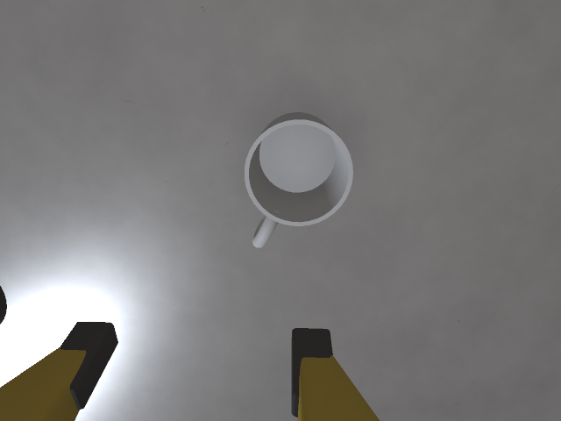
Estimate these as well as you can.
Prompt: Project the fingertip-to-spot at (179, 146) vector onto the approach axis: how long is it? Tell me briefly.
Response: I'd say 24.2 centimeters.

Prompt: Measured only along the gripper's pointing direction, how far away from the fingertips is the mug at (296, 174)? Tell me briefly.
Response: About 23.3 centimeters, forward only.

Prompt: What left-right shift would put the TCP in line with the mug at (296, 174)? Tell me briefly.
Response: That's 2.7 centimeters right.

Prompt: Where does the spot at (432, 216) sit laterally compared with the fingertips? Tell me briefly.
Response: Around 14.9 centimeters right.

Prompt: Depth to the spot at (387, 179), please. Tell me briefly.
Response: It's about 31.9 centimeters away.

